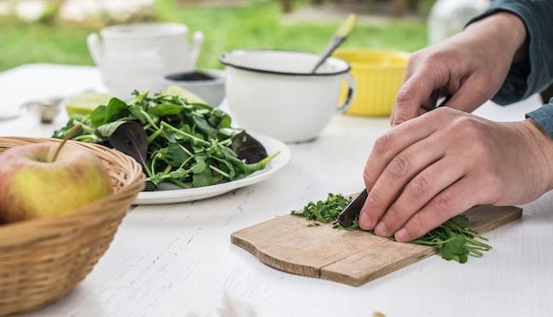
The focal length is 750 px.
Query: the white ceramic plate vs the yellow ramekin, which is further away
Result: yellow ramekin
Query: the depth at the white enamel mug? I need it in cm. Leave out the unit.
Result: 86.7
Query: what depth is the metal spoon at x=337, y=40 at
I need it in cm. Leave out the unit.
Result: 93.6
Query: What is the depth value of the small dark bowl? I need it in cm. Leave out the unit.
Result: 95.4
